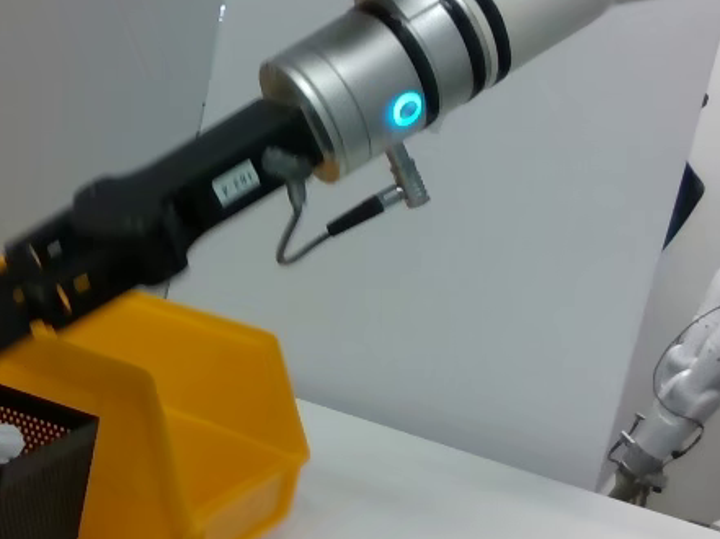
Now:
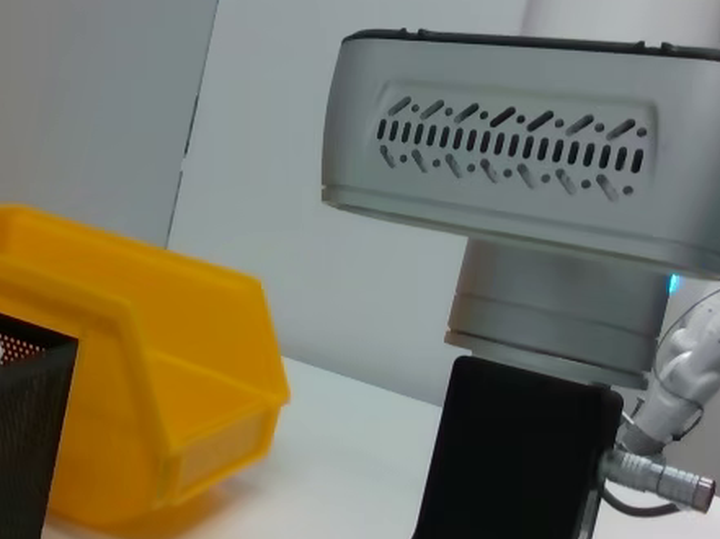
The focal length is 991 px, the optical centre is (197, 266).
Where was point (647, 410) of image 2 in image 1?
[646, 429]
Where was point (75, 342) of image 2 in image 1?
[96, 420]
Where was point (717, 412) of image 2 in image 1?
[717, 430]
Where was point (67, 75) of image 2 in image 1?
[71, 120]
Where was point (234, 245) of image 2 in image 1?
[239, 283]
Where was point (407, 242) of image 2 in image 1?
[416, 279]
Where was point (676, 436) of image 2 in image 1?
[676, 454]
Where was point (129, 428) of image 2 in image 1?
[150, 503]
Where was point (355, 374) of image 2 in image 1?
[365, 414]
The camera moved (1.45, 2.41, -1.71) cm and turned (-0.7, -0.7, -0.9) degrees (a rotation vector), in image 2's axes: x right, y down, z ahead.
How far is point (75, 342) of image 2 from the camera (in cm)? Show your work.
Match in image 1: (96, 420)
Lens distortion: small
Corrected for the turn = (96, 420) rotated by (0.7, 0.7, 0.9) degrees = (106, 406)
Disparity in y = 406 - 342 = 64 px
Pixels from centre = 406 - 266 = 140 px
Depth = (focal length · move down - pixels from centre · move ahead) / disparity = (991 · 2.41 - 140 · (-1.71)) / 64 = (2388.31 - (-239.4)) / 64 = 2627.71 / 64 = 41.1 cm
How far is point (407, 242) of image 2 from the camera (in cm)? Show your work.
Match in image 1: (416, 279)
Lens distortion: small
Corrected for the turn = (416, 279) rotated by (0.7, 0.7, 0.9) degrees = (429, 270)
Disparity in y = 270 - 242 = 28 px
Pixels from centre = 270 - 266 = 4 px
Depth = (focal length · move down - pixels from centre · move ahead) / disparity = (991 · 2.41 - 4 · (-1.71)) / 28 = (2388.31 - (-6.84)) / 28 = 2395.15 / 28 = 85.5 cm
